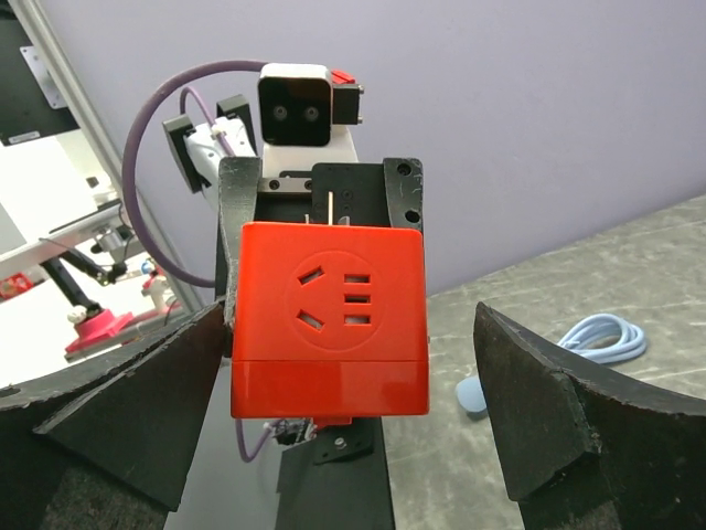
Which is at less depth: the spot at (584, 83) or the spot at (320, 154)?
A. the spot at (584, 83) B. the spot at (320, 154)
B
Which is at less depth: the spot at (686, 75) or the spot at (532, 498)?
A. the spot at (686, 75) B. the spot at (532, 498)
B
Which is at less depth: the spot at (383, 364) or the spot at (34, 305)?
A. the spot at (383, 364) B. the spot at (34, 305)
A
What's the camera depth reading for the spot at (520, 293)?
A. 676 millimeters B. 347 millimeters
A
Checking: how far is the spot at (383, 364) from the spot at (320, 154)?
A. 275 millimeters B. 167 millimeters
B
